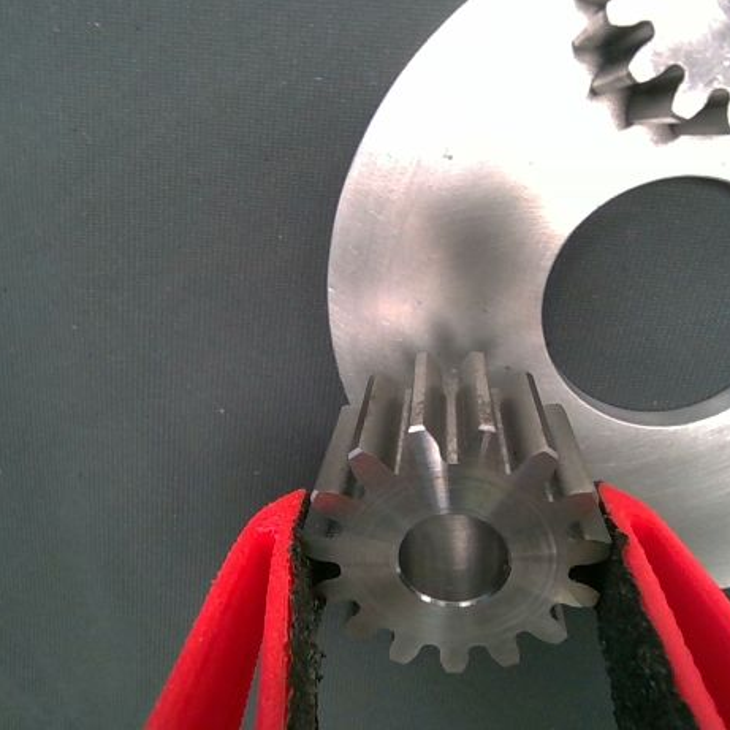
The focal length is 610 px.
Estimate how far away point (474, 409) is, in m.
0.086
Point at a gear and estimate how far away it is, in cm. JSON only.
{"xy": [455, 517], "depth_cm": 8.6}
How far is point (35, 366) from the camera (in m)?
0.142
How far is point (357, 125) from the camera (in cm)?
11.7
